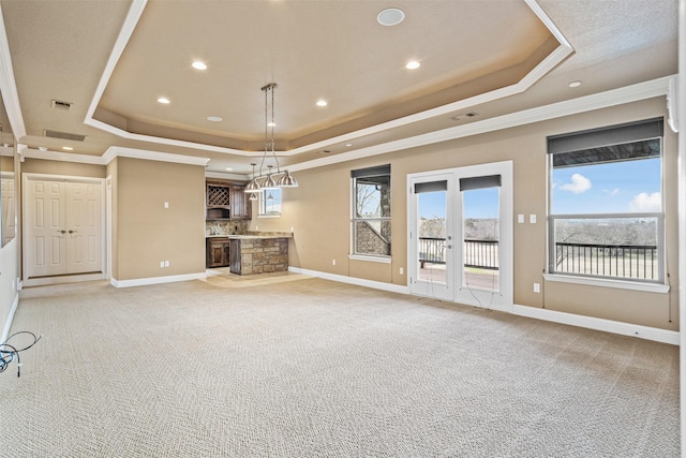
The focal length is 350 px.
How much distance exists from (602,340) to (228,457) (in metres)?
3.76

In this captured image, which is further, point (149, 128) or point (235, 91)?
point (149, 128)

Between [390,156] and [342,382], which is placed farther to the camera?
[390,156]

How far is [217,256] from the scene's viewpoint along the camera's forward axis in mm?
9352

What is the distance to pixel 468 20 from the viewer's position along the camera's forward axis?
3.00 m

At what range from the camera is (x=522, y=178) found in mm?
4633

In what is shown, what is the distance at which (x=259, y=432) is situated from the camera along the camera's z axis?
6.77ft

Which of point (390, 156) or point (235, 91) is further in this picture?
point (390, 156)

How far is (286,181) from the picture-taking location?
547 centimetres

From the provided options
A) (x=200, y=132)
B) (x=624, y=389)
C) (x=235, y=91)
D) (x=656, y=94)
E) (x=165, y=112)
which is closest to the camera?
(x=624, y=389)

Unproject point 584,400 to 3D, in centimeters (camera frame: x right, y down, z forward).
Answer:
(168, 119, 244)

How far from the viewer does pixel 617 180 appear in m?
3.97

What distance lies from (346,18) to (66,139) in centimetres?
562

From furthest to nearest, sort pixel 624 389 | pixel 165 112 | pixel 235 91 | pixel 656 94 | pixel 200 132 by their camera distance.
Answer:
pixel 200 132, pixel 165 112, pixel 235 91, pixel 656 94, pixel 624 389

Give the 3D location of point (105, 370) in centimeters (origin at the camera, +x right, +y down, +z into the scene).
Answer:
(-198, 118, 292)

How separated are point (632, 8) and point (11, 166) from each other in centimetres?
606

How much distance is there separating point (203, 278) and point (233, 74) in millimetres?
4888

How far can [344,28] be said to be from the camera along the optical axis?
3082mm

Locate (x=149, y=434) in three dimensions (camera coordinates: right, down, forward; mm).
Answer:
(-1128, 1200, 2041)

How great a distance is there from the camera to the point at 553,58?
120 inches

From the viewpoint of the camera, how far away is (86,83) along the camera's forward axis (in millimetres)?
3674

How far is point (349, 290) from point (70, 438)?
15.2ft

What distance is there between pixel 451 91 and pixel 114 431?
473cm
